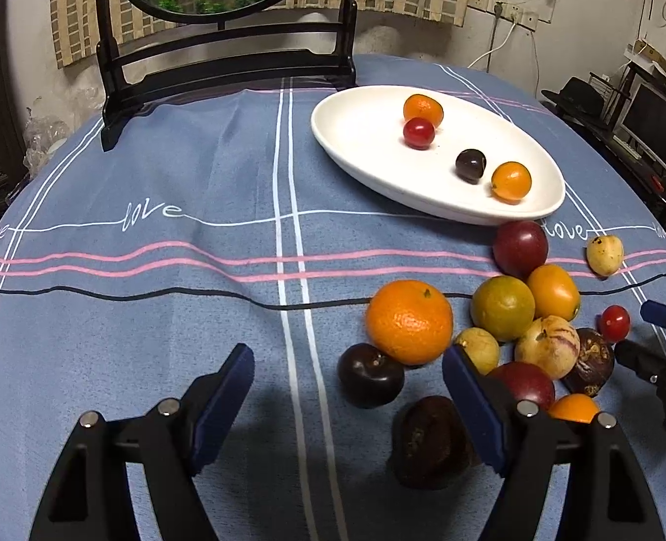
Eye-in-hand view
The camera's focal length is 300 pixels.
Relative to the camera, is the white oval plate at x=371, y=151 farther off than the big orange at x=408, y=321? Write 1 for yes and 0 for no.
1
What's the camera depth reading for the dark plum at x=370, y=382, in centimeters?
12.4 cm
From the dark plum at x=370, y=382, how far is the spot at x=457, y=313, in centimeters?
7.7 cm
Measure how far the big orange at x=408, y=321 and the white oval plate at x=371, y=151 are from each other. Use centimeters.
18.7 cm
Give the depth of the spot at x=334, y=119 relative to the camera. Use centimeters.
27.3 cm
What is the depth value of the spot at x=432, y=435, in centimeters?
10.0 cm
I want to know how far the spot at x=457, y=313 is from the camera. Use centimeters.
16.9 cm
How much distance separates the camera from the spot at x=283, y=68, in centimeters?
34.6 cm
